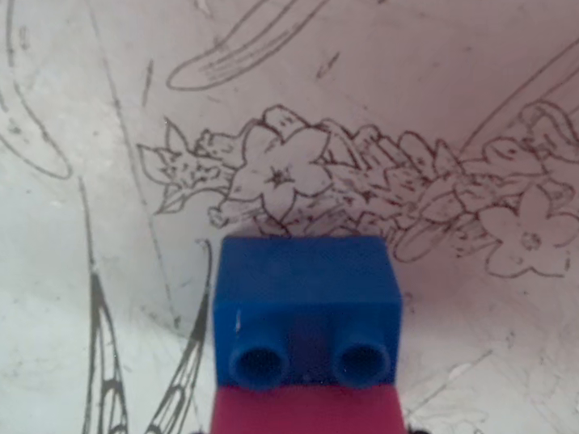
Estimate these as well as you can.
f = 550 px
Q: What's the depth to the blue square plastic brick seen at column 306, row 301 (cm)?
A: Maybe 8.8 cm.
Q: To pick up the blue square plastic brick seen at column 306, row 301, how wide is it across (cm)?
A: Somewhere near 3.0 cm.
